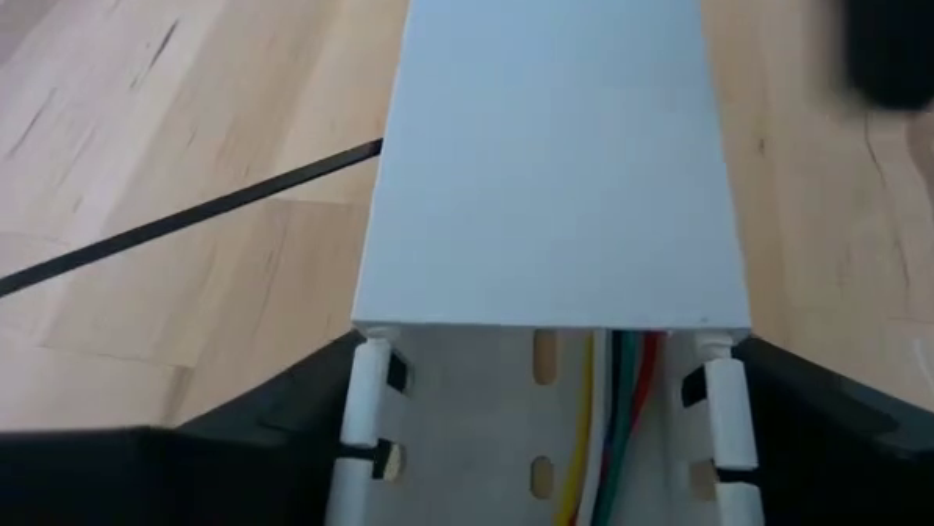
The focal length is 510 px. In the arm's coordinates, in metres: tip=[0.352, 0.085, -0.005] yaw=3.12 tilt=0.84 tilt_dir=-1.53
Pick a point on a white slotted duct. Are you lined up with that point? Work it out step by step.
White slotted duct: pixel (476, 429)
Going straight down, the gripper lands at: (551, 338)
Gap right in the picture ~ -0.019 m
Gap up in the picture ~ -0.016 m
Picture right, in the arm's axes = (cos(yaw), sin(yaw)) = (cos(3.12), sin(3.12)) = (-1.000, 0.022)
Picture up, in the arm's axes = (-sin(yaw), cos(yaw)) = (-0.022, -1.000)
Move = gap right * picture right + gap up * picture up = -0.019 * (-1.000, 0.022) + (-0.016) * (-0.022, -1.000) = (0.019, 0.016) m
Target = tip + move = (0.352, 0.085) + (0.019, 0.016) = (0.371, 0.101) m
Length of the move = sqrt(0.019**2 + 0.016**2) = 0.025 m
Lined up (within 0.02 m)? 0.025 >= 0.02, so no
